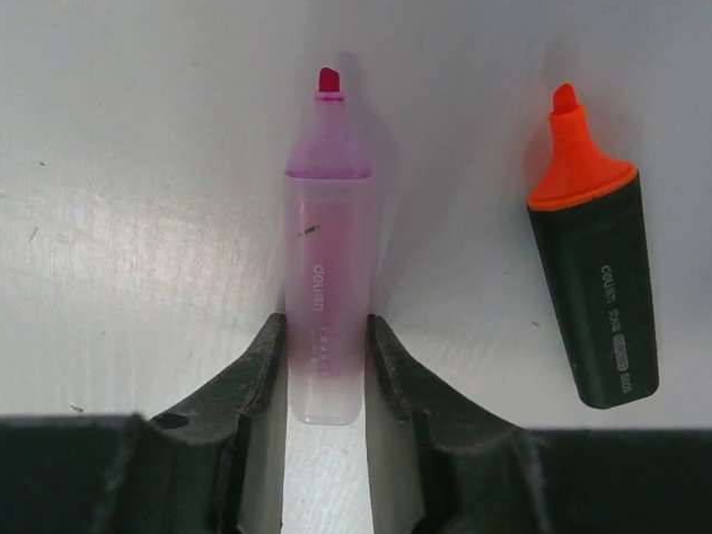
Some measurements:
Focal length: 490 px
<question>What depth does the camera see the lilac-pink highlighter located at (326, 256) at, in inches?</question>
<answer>about 5.0 inches</answer>
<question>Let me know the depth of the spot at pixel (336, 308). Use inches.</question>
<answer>about 5.3 inches</answer>
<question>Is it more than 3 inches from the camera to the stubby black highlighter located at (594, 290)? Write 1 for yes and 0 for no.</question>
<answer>1</answer>
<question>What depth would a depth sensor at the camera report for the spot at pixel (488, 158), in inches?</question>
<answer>about 5.1 inches</answer>
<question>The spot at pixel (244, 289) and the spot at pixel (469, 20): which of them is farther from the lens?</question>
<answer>the spot at pixel (244, 289)</answer>
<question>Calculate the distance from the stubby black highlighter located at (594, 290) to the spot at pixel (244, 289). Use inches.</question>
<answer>about 3.8 inches</answer>
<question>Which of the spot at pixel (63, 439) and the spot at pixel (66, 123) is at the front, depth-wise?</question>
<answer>the spot at pixel (63, 439)</answer>
